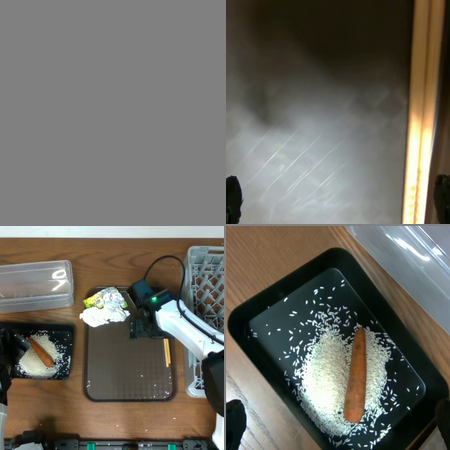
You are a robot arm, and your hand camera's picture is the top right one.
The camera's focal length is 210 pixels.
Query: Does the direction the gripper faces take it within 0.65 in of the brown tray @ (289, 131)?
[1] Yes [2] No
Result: 2
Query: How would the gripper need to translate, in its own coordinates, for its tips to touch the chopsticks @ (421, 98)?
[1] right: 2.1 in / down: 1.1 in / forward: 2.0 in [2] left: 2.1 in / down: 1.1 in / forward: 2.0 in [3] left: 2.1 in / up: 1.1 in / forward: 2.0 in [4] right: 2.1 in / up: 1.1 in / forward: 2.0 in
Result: 4
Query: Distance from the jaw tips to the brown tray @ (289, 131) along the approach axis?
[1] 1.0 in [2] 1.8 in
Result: 2
